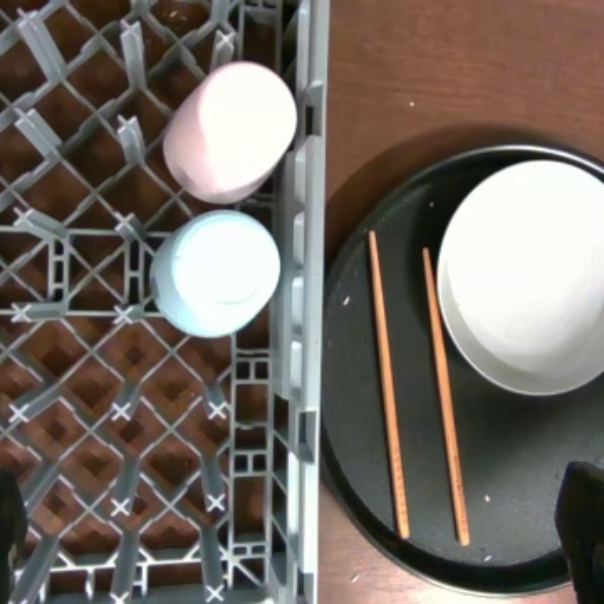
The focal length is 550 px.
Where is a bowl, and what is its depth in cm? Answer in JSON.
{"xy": [541, 254], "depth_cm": 45.1}
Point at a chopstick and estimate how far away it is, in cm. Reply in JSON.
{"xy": [373, 250], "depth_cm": 41.9}
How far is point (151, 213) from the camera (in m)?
0.385
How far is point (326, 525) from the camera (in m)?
0.421
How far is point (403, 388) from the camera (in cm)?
42.9
